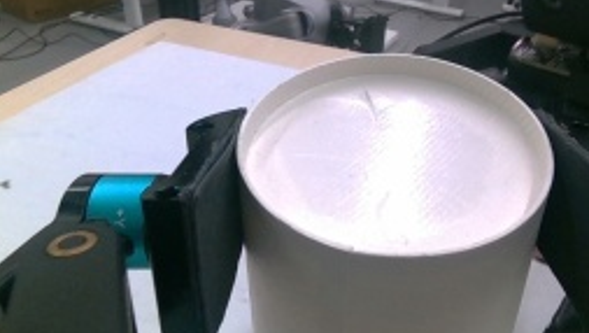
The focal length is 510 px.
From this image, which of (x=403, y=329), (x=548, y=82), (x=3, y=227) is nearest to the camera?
(x=403, y=329)

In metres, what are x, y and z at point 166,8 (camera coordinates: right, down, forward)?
(-0.337, -0.422, 1.360)

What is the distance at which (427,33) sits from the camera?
2.32 metres

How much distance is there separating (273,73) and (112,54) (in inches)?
7.80

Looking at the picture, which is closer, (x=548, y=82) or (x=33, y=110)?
(x=548, y=82)

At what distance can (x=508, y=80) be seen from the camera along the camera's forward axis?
17.2 centimetres

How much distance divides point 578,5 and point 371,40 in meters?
1.80

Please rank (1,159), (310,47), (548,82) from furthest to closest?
(310,47), (1,159), (548,82)

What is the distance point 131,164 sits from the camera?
1.274 ft

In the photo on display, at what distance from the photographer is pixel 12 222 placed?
337mm

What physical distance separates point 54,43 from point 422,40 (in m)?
1.58

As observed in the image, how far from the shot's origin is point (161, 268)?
0.248 ft

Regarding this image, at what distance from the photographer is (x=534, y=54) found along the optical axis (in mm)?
165

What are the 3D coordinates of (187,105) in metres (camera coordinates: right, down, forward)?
(-0.094, -0.055, 0.461)

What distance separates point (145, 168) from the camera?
383 mm

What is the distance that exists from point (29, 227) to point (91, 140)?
9.9 centimetres

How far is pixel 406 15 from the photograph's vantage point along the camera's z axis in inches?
99.28

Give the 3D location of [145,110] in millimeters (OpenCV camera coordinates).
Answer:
(-128, -49, 452)

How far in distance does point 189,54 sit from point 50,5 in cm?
219.0

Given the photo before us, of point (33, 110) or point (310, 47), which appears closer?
point (33, 110)

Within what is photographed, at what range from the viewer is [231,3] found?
95.78 inches
